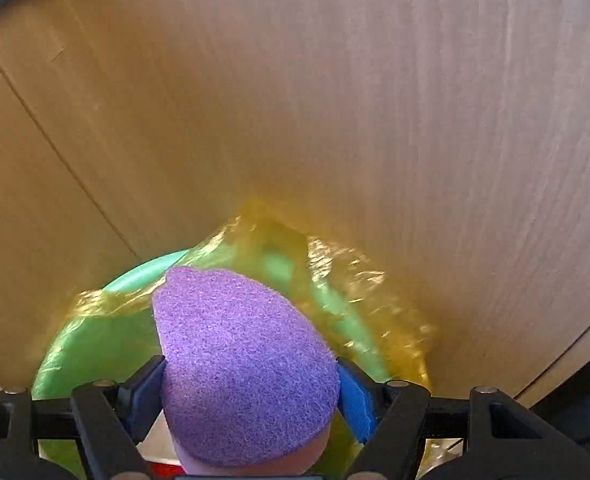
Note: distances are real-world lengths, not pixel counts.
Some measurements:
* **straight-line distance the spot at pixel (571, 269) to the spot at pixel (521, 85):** 101 mm
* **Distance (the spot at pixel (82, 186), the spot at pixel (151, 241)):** 105 mm
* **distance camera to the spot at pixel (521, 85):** 124 mm
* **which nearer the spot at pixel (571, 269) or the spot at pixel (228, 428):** the spot at pixel (228, 428)
